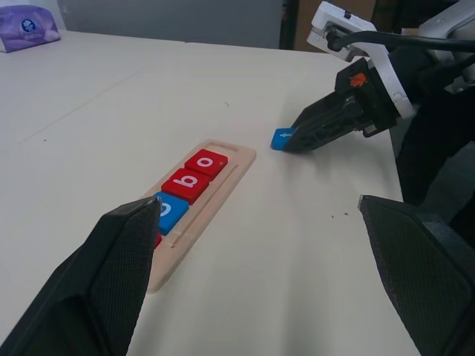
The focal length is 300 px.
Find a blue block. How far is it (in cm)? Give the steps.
Pixel: (283, 135)
Edge pixels: (274, 149), (286, 128)
Apparent size = √((286 - 274)² + (149 - 128)²) = 24 px
Real size ≈ 2.4 cm
Distance = focal length · real size / apparent size = 300 · 2.4 / 24 = 30.0 cm
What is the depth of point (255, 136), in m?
0.327
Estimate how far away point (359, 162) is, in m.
0.289
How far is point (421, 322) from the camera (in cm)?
7.1
